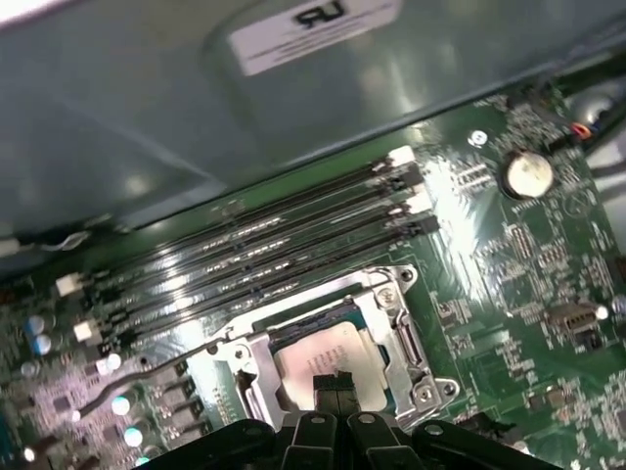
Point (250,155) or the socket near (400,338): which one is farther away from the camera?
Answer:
That would be the socket near (400,338).
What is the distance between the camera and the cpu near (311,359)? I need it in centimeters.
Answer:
Its depth is about 16.8 cm.
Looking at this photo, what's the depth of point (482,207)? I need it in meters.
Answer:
I'd say 0.176 m.
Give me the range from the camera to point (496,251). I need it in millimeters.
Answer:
It's roughly 176 mm from the lens.
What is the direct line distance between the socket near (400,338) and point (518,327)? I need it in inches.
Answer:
Straight line: 2.2 in.
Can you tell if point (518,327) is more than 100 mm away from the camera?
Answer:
Yep.
